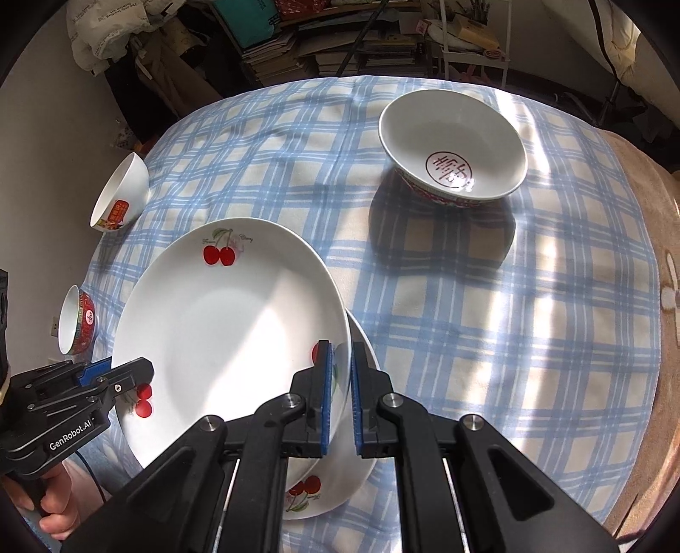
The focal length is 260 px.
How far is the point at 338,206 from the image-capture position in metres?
0.21

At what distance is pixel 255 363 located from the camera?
0.496ft

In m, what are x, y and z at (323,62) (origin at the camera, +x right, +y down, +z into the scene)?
(-0.055, -0.796, 0.703)

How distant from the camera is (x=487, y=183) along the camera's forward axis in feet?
0.59

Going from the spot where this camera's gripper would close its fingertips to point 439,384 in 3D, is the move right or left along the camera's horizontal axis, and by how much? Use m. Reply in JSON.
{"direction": "right", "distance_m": 0.064}

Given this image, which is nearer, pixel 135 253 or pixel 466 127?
pixel 466 127

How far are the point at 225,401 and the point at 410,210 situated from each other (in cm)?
19.2

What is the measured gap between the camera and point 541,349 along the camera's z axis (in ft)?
0.45

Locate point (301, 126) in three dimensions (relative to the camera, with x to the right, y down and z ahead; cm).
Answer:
(-4.3, -17.6, 25.8)

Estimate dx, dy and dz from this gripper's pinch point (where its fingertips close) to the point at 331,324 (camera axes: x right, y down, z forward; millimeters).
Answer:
(-5, -15, 5)

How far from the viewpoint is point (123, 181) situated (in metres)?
0.25

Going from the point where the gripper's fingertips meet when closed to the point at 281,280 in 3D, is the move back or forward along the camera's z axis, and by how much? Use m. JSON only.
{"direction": "forward", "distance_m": 0.028}

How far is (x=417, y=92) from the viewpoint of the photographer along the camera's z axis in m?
0.17

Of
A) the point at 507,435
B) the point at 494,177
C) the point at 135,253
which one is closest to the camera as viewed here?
the point at 507,435

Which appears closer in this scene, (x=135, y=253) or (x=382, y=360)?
(x=382, y=360)

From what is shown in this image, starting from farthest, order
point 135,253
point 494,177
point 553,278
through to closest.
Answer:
point 135,253
point 494,177
point 553,278

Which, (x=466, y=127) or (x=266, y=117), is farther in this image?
(x=266, y=117)

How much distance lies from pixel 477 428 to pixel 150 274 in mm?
213

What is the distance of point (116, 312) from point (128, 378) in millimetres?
199

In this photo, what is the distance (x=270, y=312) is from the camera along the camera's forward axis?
0.519ft

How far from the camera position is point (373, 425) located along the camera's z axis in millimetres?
71

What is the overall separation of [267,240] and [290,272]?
2.6 cm

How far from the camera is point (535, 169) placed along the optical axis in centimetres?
17.3

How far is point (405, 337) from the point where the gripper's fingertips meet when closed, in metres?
0.06

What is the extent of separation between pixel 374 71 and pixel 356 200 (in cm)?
88.2

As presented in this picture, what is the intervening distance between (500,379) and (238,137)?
0.39m

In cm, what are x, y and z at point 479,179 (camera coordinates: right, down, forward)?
(11.8, -8.6, 18.5)
